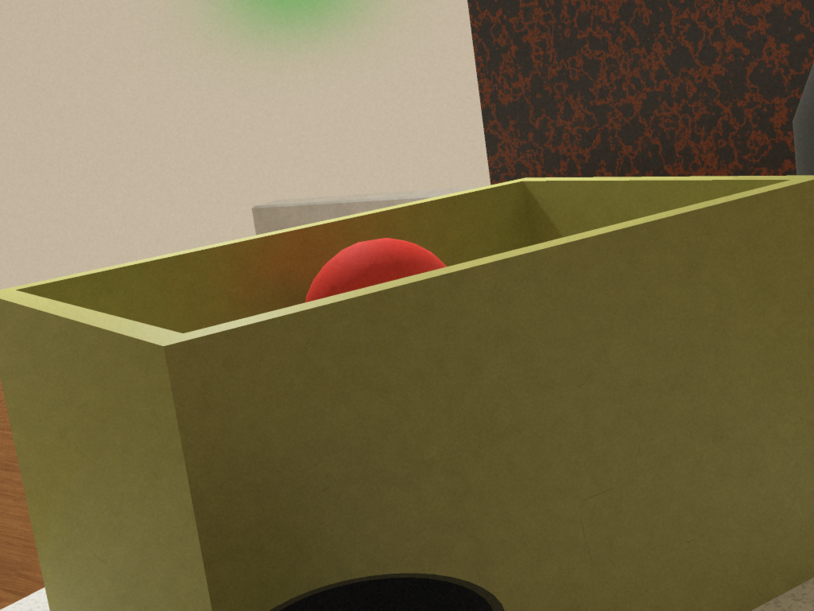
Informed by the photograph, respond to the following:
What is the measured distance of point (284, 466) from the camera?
36.6 centimetres

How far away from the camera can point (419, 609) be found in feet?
1.150

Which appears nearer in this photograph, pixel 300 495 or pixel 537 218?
pixel 300 495

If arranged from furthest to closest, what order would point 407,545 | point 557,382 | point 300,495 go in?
point 557,382 → point 407,545 → point 300,495

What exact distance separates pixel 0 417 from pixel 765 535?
13.853 feet

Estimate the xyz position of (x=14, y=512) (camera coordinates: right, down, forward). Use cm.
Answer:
(-107.5, 56.7, 326.5)

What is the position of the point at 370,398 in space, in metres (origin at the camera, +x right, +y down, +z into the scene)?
(-0.012, 0.030, 0.381)

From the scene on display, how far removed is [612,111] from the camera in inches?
208.77

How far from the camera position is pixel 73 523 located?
46.6 centimetres

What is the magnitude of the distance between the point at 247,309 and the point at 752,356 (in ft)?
0.758

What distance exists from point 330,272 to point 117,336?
0.162 m

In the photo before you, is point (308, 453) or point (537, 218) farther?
point (537, 218)

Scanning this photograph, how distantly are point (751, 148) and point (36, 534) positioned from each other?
4526mm

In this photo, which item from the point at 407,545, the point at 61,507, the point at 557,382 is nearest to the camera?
the point at 407,545

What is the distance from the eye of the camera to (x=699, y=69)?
484.9 cm

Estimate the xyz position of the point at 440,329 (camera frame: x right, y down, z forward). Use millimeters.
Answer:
(11, 8, 394)

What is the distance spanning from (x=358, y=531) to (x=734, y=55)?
4619 millimetres

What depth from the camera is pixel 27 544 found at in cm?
300.3

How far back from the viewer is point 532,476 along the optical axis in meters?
0.421

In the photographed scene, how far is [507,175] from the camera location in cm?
600.3

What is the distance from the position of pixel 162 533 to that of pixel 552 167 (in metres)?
5.437

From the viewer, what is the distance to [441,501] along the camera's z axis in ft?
1.313
